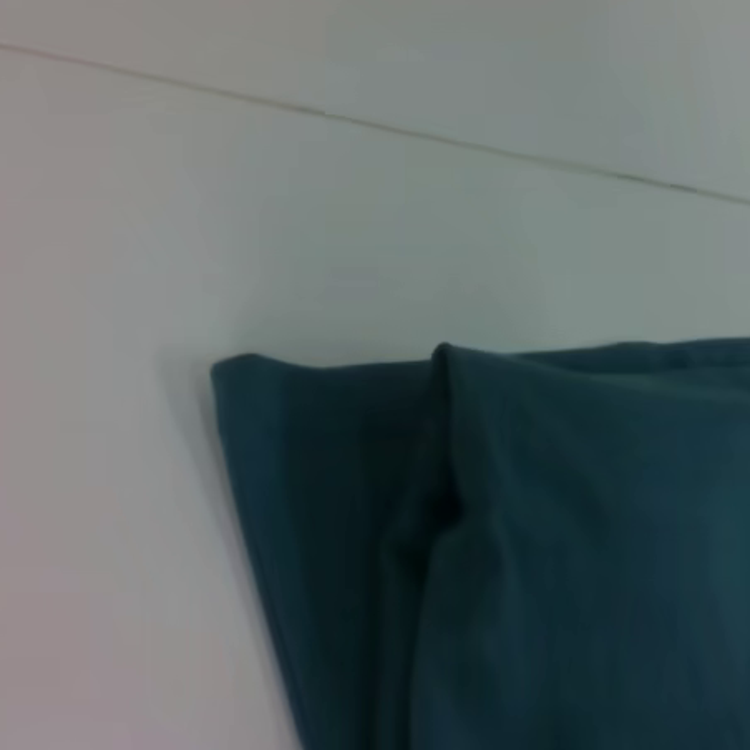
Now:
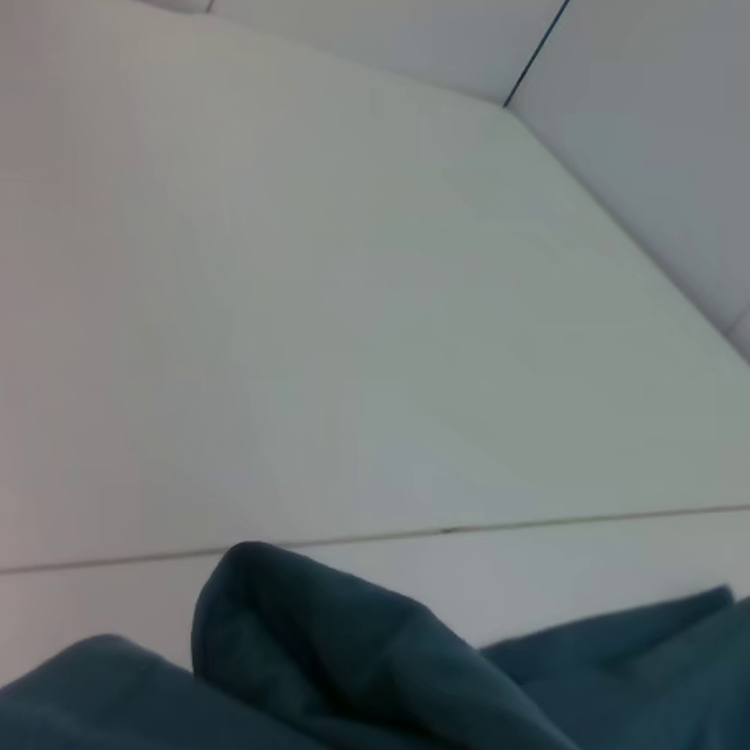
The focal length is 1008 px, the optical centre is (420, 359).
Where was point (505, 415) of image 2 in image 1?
out of view
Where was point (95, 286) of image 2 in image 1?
out of view
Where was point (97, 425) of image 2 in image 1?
[525, 46]
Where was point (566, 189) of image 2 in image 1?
out of view
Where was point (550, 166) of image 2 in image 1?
out of view
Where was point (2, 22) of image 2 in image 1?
out of view
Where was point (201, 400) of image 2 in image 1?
[614, 48]
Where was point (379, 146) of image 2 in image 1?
out of view
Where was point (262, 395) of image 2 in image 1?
[668, 58]
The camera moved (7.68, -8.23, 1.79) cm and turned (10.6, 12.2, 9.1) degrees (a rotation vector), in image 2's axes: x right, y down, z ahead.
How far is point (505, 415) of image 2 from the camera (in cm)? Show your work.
In image 1: out of view, so can't triangulate
Depth by eye ≈ 64.1 cm
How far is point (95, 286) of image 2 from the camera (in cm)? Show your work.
In image 1: out of view, so can't triangulate
Depth by eye ≈ 53.5 cm
